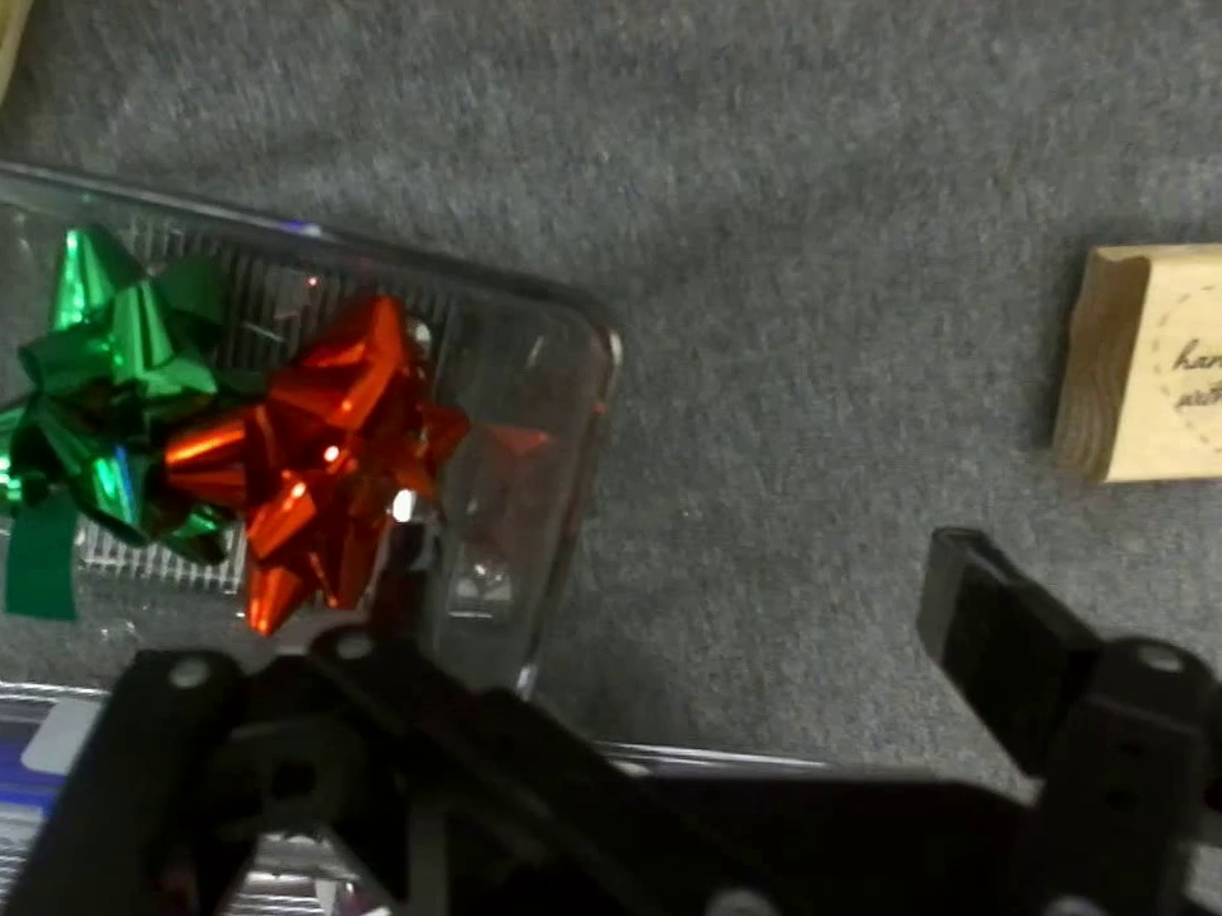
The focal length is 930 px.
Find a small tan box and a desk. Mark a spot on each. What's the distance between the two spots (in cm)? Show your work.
Small tan box: at (1218, 368), depth ~ 20.3 cm
Desk: at (784, 380), depth ~ 21.8 cm
Gap across the image ~ 9.0 cm
Depth gap = 21.8 - 20.3 = 1.5 cm
Distance = sqrt(gap across the image**2 + depth gap**2) = sqrt(9.0**2 + 1.5**2) = 9.1 cm
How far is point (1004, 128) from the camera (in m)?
0.20
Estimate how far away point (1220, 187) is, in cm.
21.6
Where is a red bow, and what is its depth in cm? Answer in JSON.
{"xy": [315, 458], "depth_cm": 15.2}
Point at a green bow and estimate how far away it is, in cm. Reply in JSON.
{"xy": [121, 329], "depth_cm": 14.4}
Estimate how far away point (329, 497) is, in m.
0.15
